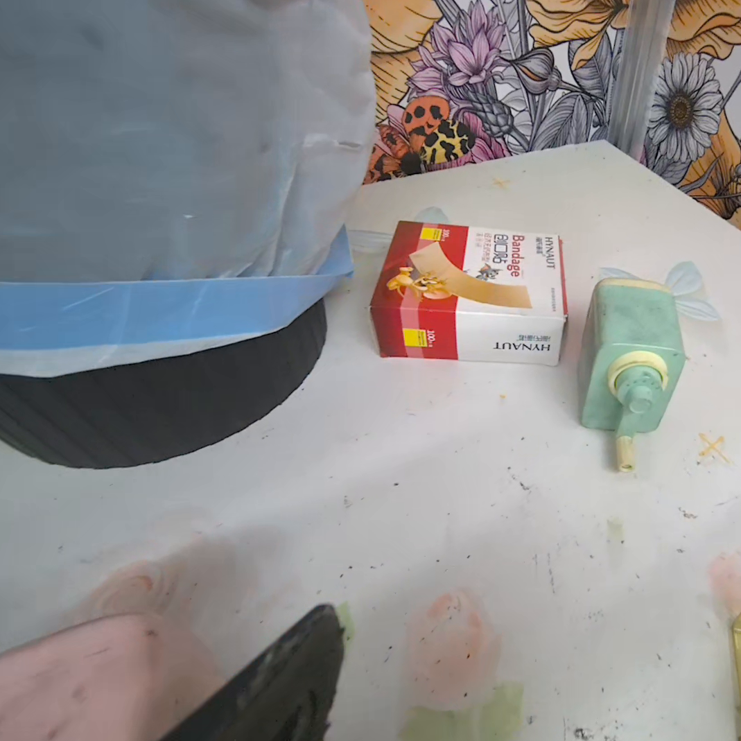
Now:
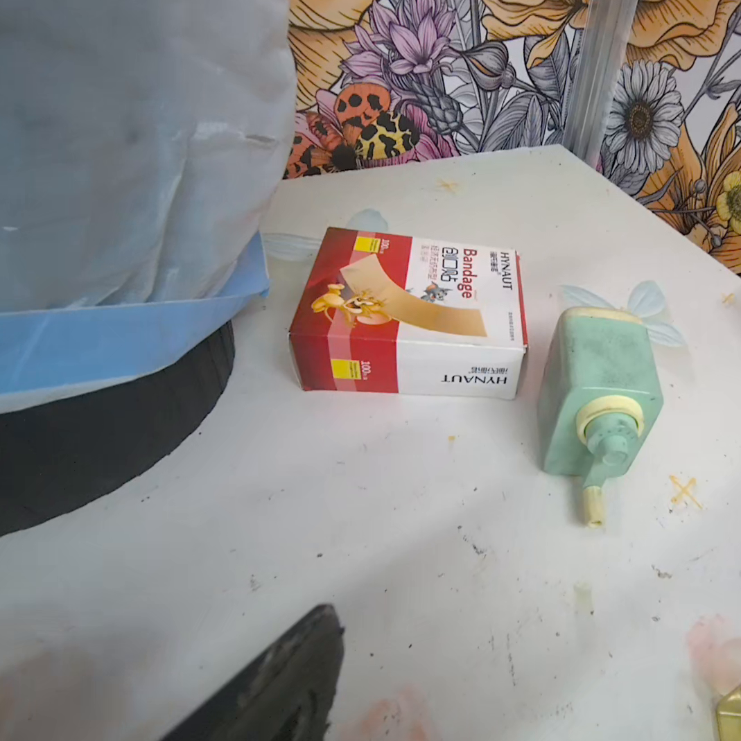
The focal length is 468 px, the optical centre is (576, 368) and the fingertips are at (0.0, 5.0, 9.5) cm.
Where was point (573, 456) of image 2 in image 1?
[608, 411]
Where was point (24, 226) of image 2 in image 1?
[195, 215]
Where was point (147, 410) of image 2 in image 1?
[267, 364]
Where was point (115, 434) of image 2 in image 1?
[245, 383]
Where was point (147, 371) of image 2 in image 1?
[269, 330]
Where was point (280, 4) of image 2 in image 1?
[365, 38]
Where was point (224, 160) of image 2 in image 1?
[323, 162]
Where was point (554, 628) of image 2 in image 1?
[588, 551]
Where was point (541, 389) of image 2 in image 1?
[580, 354]
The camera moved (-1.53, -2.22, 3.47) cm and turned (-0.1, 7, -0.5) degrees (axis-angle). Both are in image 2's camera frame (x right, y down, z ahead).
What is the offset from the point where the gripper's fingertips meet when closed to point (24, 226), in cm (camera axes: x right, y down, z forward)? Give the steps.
Same point in image 1: (195, 215)
Lens distortion: small
With the camera's turn undone = (195, 215) rotated by (0.1, -7, 0.5) degrees = (90, 192)
Shift in x = 90 - 24 = 66 px
Pixels from centre = 90 - 576 = -486 px
Depth = (focal length * move right - pixels from centre * move ahead) / shift = (468 * (-1.53) - (-486) * 3.47) / 66 = (-716.04 - (-1686.42)) / 66 = 970.38 / 66 = 14.7 cm
Right of the camera ~ -17.4 cm
Down from the camera ~ -4.2 cm
From the fingertips = (right, down, depth) - fingertips = (-17.4, -4.2, 14.7) - (0.0, 5.0, 9.5) = (-17.4, -9.2, 5.2) cm
Would closing now pinch that exact spot? no
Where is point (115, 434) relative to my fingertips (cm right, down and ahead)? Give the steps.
Same point in image 1: (245, 383)
Lens distortion: small
With the camera's turn undone = (245, 383) rotated by (0.1, -7, 0.5) degrees = (150, 380)
Shift in y = 380 - 434 = -54 px
Pixels from centre = 380 - 368 = 12 px
Depth = (focal length * move down - pixels from centre * move ahead) / shift = (468 * (-2.22) - 12 * 3.47) / (-54) = (-1038.96 - 41.64) / (-54) = -1080.6 / (-54) = 20.0 cm
Right of the camera = (x - centre x) * depth / focal length = (115 - 576) * 20.0 / 468 = -19.7 cm
Down from the camera = (y - centre y) * depth / focal length = (434 - 368) * 20.0 / 468 = 2.8 cm
From the fingertips = (right, down, depth) - fingertips = (-19.7, 2.8, 20.0) - (0.0, 5.0, 9.5) = (-19.7, -2.2, 10.5) cm
Would closing now pinch that exact spot? no
